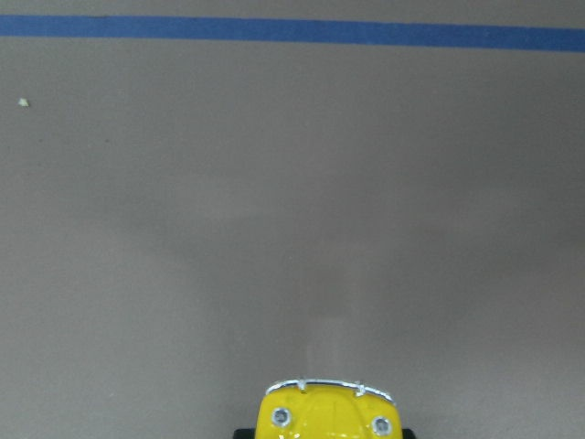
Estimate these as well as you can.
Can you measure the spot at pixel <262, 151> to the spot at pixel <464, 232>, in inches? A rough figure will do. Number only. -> 4
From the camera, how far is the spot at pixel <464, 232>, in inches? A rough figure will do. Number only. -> 8
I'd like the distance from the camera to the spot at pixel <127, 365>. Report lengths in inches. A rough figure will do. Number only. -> 8
